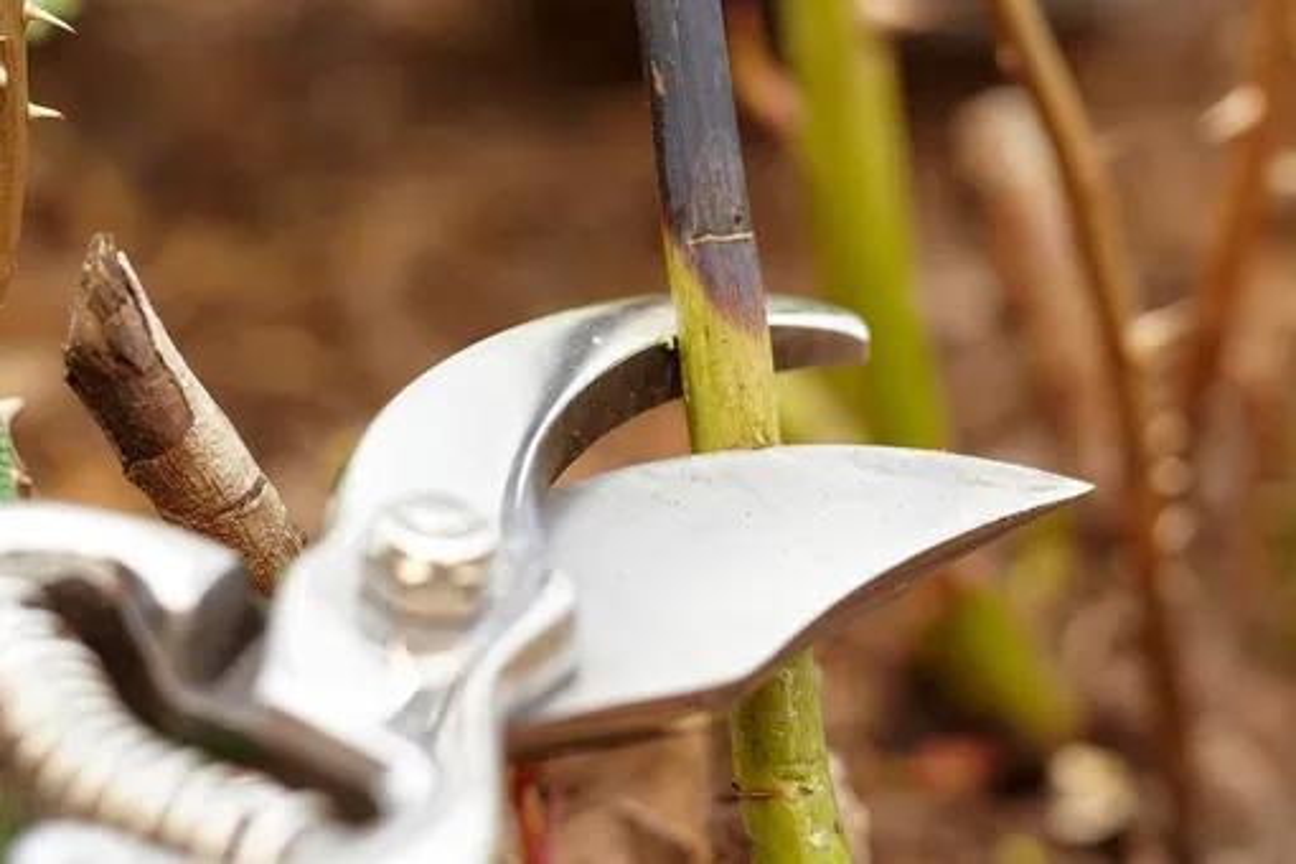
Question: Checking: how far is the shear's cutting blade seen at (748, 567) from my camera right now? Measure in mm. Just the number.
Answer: 250

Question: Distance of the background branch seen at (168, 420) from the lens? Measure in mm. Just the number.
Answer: 255

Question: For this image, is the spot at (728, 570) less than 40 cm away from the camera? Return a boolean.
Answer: true

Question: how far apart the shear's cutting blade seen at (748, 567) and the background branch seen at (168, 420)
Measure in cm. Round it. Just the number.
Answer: 6

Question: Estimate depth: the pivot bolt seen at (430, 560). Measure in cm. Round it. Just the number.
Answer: 23

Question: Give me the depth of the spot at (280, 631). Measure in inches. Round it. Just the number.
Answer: 9

